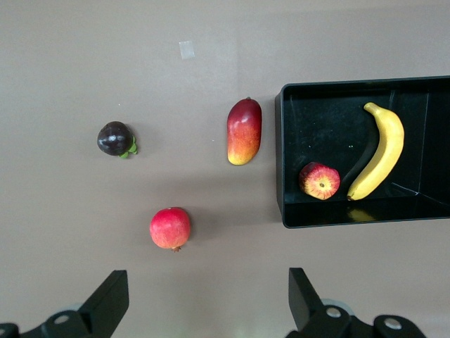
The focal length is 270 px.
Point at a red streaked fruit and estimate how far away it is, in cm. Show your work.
Position in the image: (319, 179)
Edges: (299, 172), (338, 188)
Size in pixels = √((338 - 299)² + (188 - 172)²) = 42 px
Actual size ≈ 7.4 cm
Distance = focal length × actual size / size in pixels = 270 × 7.4 / 42 = 47.6 cm
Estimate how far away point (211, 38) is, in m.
0.493
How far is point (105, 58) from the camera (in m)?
0.496
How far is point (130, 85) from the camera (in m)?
0.507
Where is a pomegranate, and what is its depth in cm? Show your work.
Position in the image: (169, 224)
Edges: (163, 248), (177, 207)
Size in pixels = √((177 - 163)² + (248 - 207)²) = 43 px
Actual size ≈ 8.0 cm
Distance = focal length × actual size / size in pixels = 270 × 8.0 / 43 = 50.2 cm
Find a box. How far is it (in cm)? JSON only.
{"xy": [324, 126], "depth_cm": 53.6}
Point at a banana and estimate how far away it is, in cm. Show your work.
Position in the image: (387, 155)
Edges: (371, 192), (386, 109)
Size in pixels = √((386 - 371)² + (192 - 109)²) = 84 px
Actual size ≈ 15.9 cm
Distance = focal length × actual size / size in pixels = 270 × 15.9 / 84 = 51.1 cm
